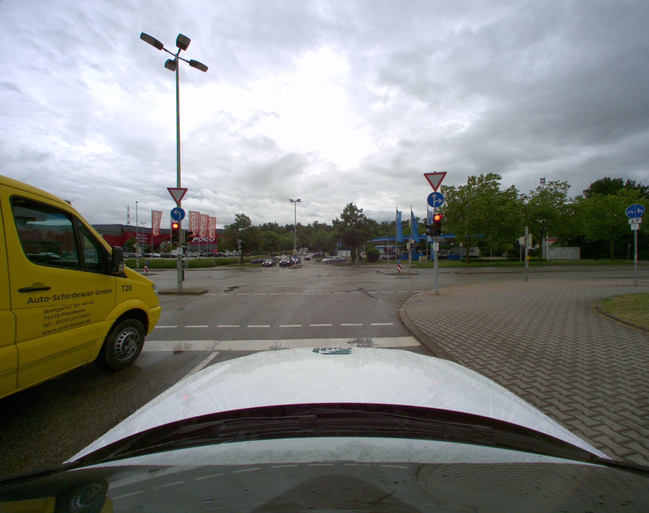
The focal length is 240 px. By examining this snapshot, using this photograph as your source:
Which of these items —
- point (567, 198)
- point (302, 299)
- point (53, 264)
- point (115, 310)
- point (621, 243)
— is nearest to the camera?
point (53, 264)

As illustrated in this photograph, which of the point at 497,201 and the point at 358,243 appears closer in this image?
the point at 497,201

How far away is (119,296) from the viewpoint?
3.26m

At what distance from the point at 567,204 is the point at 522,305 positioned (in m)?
40.9

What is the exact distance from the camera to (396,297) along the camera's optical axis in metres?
9.24

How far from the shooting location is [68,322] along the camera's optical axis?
103 inches

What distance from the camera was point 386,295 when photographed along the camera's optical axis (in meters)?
9.77

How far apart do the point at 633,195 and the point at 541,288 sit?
48.6m

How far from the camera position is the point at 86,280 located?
110 inches

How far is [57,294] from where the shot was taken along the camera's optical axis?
2.49 m

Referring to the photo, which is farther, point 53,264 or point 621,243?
point 621,243

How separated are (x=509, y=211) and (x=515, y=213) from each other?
7.46 metres

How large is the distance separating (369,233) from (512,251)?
2468cm

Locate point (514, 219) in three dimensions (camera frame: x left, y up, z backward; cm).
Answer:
(-2308, 438, -3023)

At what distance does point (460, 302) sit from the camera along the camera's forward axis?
7421 mm

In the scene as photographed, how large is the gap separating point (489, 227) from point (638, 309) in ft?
102

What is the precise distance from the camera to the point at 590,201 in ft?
137

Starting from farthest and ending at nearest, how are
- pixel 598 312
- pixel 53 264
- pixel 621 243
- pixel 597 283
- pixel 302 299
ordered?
pixel 621 243, pixel 597 283, pixel 302 299, pixel 598 312, pixel 53 264

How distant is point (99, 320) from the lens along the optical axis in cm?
296

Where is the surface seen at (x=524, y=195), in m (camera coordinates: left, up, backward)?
(-28.90, 8.68, -35.90)

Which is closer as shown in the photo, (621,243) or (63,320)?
(63,320)

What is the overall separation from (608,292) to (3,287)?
13859mm

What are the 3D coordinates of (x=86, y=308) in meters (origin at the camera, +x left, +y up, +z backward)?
(2.78, -0.61, -2.78)
